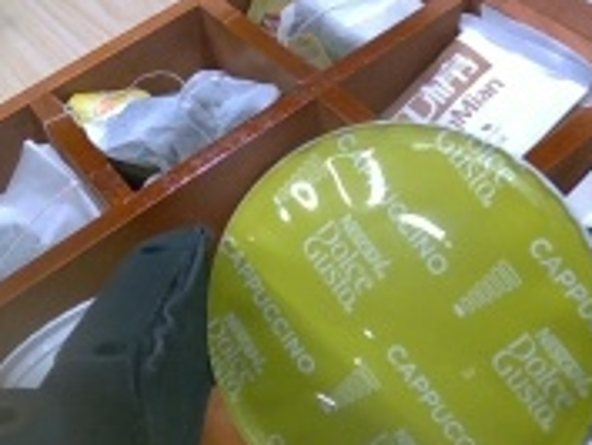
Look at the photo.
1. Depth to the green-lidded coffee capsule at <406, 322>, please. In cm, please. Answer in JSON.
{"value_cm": 8.5}
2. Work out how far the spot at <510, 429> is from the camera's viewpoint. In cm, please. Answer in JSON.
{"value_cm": 8.3}
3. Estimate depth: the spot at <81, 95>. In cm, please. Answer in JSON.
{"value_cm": 23.7}
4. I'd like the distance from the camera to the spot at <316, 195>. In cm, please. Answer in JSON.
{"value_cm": 8.9}
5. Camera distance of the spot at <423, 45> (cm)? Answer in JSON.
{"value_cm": 22.5}
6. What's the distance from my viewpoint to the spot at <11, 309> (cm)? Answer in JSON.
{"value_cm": 18.6}
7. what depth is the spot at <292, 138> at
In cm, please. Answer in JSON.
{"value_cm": 21.3}
